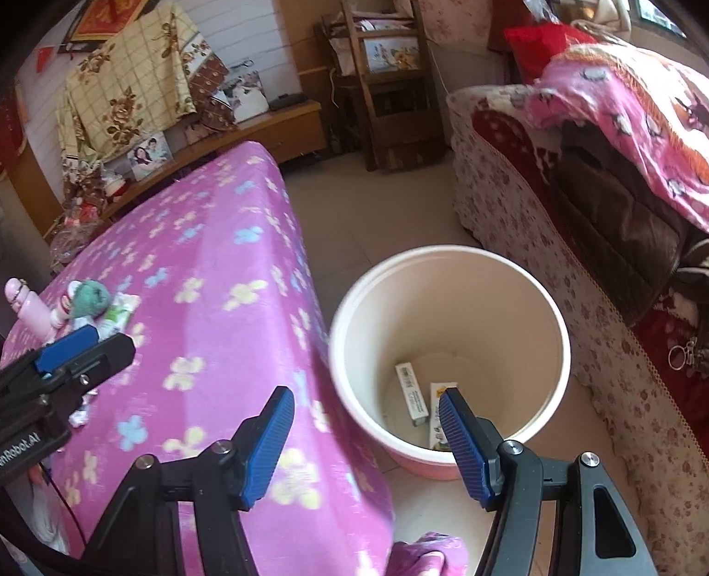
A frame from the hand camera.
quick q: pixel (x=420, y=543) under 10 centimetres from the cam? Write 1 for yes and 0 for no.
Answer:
0
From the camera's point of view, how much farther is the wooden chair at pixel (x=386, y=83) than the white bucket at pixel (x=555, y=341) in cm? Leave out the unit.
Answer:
81
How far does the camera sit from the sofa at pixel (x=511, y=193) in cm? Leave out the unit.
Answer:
54
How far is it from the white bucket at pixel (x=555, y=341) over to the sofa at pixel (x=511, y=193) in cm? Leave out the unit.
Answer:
42
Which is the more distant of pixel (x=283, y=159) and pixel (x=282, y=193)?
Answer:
pixel (x=283, y=159)
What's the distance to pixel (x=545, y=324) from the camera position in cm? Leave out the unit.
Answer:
28
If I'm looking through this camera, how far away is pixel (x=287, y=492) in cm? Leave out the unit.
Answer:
13
